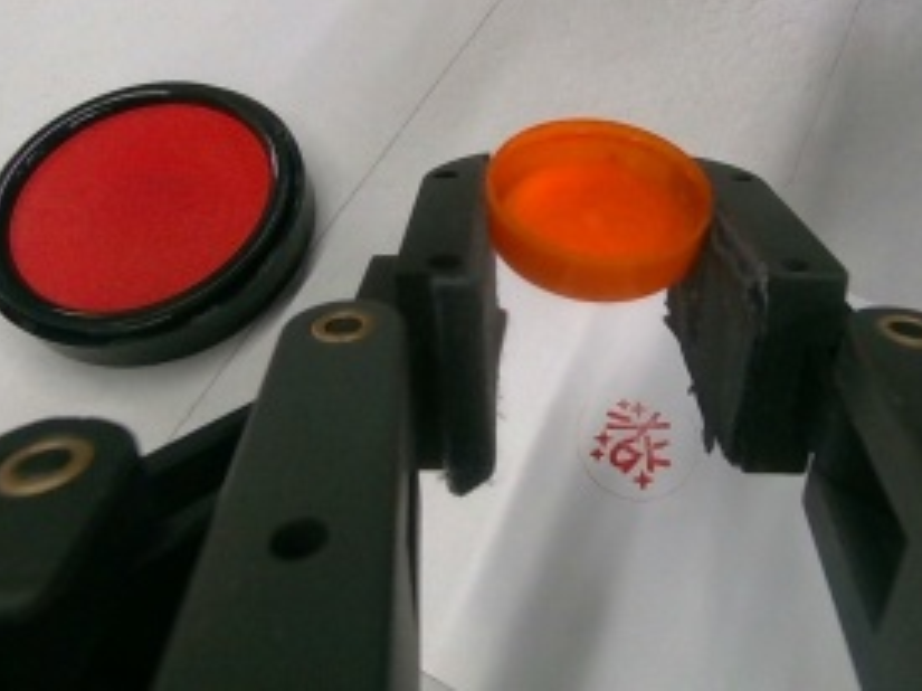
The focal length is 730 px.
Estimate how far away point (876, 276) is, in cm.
16.2
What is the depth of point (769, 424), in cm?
7.8
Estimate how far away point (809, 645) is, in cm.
12.5
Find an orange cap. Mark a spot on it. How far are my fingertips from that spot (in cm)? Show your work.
Where the fingertips would meet: at (568, 257), depth ≈ 10.8 cm
Orange cap: at (598, 192), depth ≈ 8.2 cm
Ahead = object depth − fingertip depth = 8.2 − 10.8 = -2.6 cm
Right of the fingertips ≈ 0.2 cm
Down from the fingertips ≈ -0.6 cm
Total distance = √(ahead² + right² + down²) = √((-2.6)² + 0.2² + (-0.6)²) = 2.7 cm
